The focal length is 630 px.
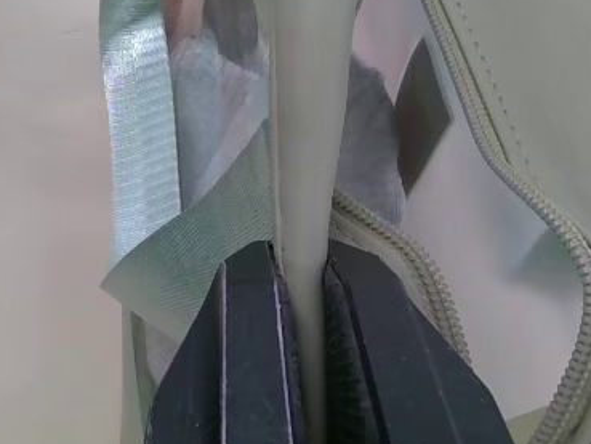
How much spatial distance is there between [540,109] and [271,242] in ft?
0.189

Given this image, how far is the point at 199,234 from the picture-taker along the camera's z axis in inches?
4.33

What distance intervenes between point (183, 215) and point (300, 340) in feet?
0.146

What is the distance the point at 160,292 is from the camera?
0.127 m

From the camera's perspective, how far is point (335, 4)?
0.314 feet

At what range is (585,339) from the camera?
8.5 centimetres

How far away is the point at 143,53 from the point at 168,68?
1.7cm

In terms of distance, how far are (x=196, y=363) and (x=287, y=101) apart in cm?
4.1

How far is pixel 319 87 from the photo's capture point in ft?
0.301

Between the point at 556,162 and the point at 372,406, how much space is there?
6.6cm

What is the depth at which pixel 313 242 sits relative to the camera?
8.3cm

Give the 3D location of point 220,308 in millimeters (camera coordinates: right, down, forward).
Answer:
(-9, 10, 72)

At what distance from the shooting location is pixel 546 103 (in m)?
0.114

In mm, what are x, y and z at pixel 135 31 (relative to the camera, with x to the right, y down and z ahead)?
(-51, -61, 199)

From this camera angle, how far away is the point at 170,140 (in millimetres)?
180

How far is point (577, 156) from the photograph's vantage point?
0.365 ft

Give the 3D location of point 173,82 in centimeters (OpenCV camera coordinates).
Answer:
(-3.6, -4.1, 18.4)

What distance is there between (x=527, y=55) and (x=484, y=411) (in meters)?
0.075
